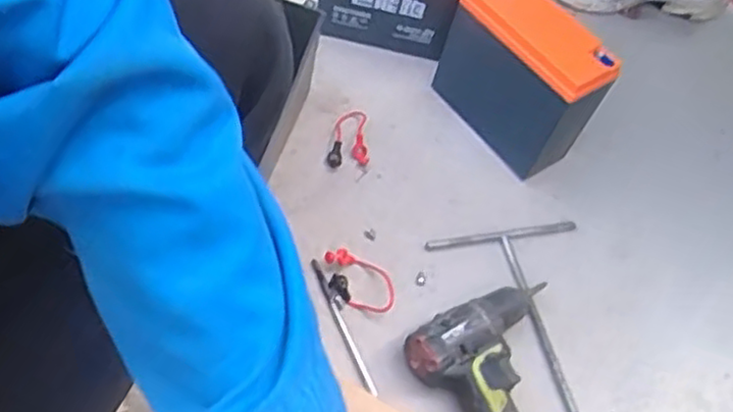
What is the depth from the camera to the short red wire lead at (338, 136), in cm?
87.6
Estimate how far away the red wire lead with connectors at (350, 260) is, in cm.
75.8
